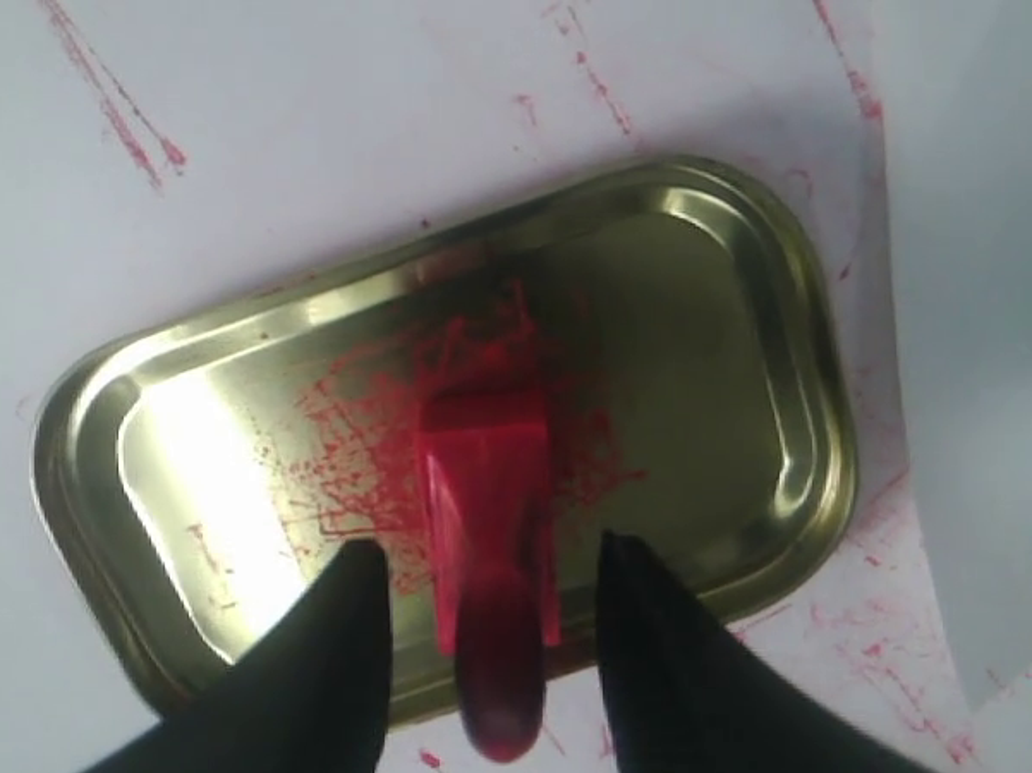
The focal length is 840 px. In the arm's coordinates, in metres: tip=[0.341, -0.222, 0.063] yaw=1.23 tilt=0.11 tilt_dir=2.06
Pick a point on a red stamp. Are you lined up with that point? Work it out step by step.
Red stamp: at (483, 464)
Going straight down, the gripper lands at: (493, 599)
Error right in the picture ≈ -0.001 m
Error up in the picture ≈ 0.014 m
Picture right, in the arm's axes = (cos(yaw), sin(yaw)) = (cos(1.23), sin(1.23)) = (0.334, 0.942)
Picture up, in the arm's axes = (-sin(yaw), cos(yaw)) = (-0.942, 0.334)
Move = error right × picture right + error up × picture up = -0.001 × (0.334, 0.942) + 0.014 × (-0.942, 0.334) = (-0.014, 0.004) m
New position = tip + move = (0.341, -0.222) + (-0.014, 0.004) = (0.327, -0.218) m
Distance to move = √((-0.014)² + 0.004²) = 0.015 m
Lined up (within 0.02 m)? 0.015 < 0.02, so yes
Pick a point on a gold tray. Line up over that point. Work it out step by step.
Gold tray: at (706, 344)
Going straight down, the gripper lands at: (493, 599)
Error right in the picture ≈ 0.041 m
Error up in the picture ≈ 0.027 m
Picture right, in the arm's axes = (cos(yaw), sin(yaw)) = (cos(1.23), sin(1.23)) = (0.334, 0.942)
Picture up, in the arm's axes = (-sin(yaw), cos(yaw)) = (-0.942, 0.334)
Move = error right × picture right + error up × picture up = 0.041 × (0.334, 0.942) + 0.027 × (-0.942, 0.334) = (-0.012, 0.048) m
New position = tip + move = (0.341, -0.222) + (-0.012, 0.048) = (0.329, -0.174) m
Distance to move = √((-0.012)² + 0.048²) = 0.049 m
Lined up to begin with (within 0.02 m)? 0.049 ≥ 0.02, so no
